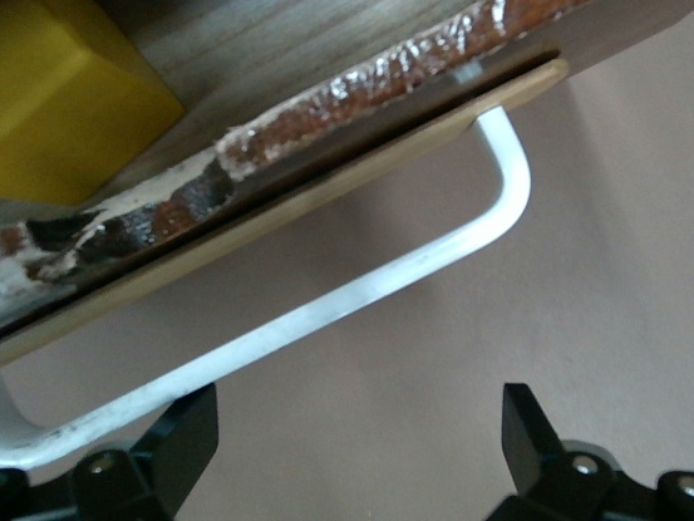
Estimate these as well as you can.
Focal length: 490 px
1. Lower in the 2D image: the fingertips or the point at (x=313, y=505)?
the point at (x=313, y=505)
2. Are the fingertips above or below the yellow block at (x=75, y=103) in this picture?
below
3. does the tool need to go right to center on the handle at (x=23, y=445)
no
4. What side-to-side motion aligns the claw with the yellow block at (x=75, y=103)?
3.4 in left
